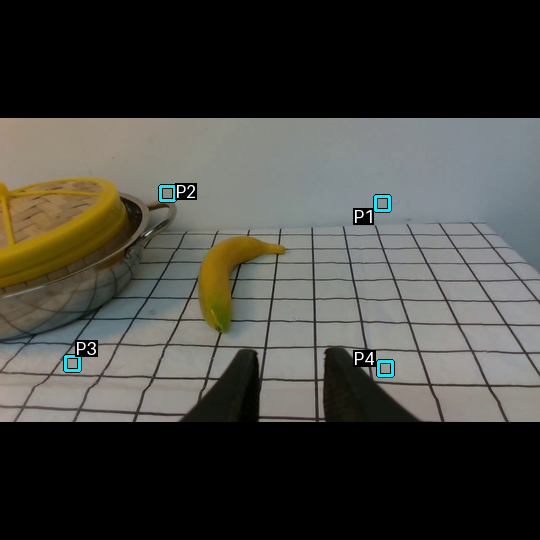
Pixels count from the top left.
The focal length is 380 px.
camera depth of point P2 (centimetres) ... 56.5
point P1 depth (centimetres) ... 55.7
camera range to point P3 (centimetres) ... 37.1
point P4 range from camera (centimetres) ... 33.7
